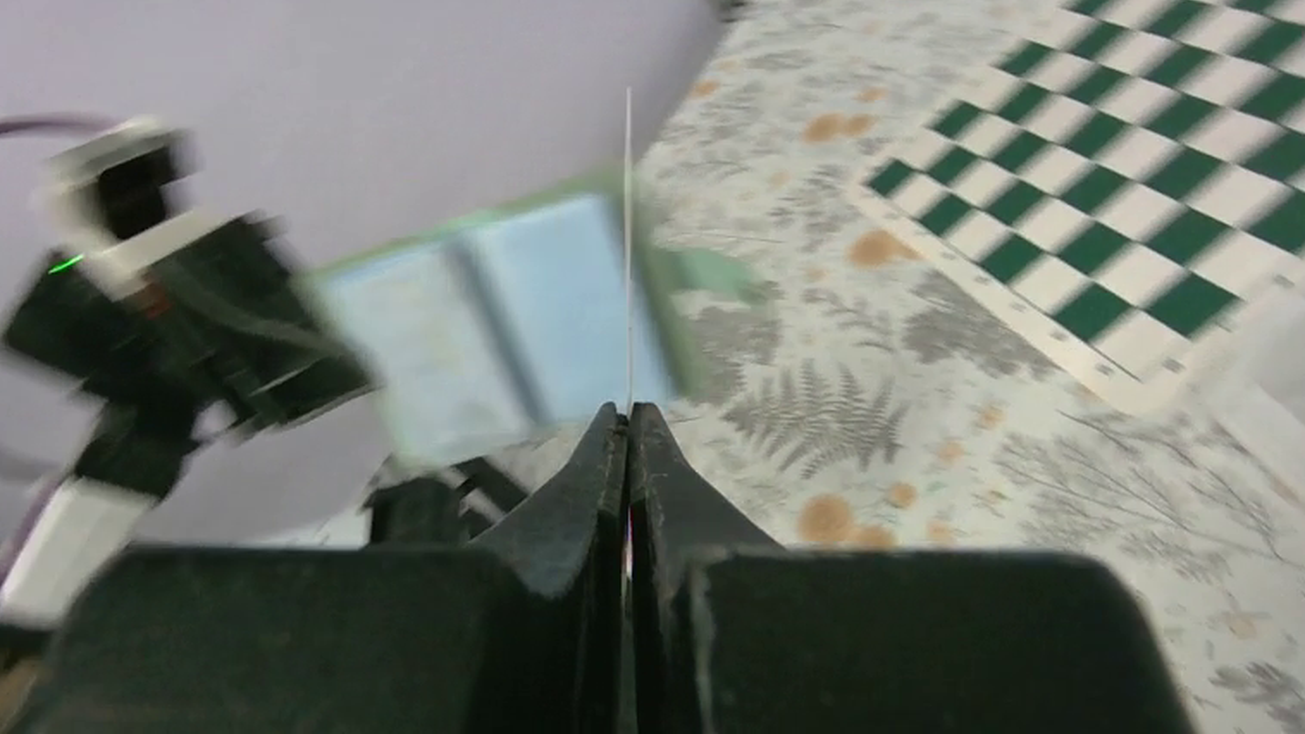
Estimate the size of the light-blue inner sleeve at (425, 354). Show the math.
Physical size ~ 9.5 cm
Edge pixels: (379, 257), (473, 453)
Size in pixels = sqrt((473 - 379)**2 + (453 - 257)**2) = 217 px
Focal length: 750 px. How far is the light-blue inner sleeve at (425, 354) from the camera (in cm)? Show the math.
Distance = focal length * physical size / size in pixels = 750 * 9.5 / 217 = 32.8 cm
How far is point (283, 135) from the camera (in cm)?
75.8
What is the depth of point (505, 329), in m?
0.312
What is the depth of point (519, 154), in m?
0.922
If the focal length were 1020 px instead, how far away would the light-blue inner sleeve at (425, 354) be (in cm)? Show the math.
Distance = focal length * physical size / size in pixels = 1020 * 9.5 / 217 = 44.7 cm
